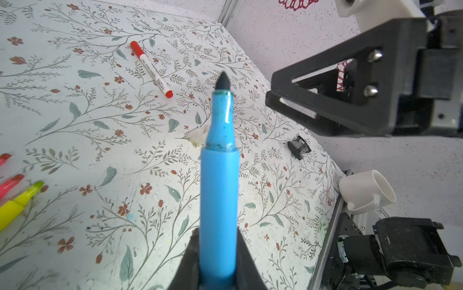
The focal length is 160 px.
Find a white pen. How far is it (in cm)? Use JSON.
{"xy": [151, 68], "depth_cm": 33.5}
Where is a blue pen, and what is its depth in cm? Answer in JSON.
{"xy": [219, 180], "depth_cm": 5.8}
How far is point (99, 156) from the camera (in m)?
0.227
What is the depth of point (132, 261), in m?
0.190
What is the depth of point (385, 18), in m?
0.132
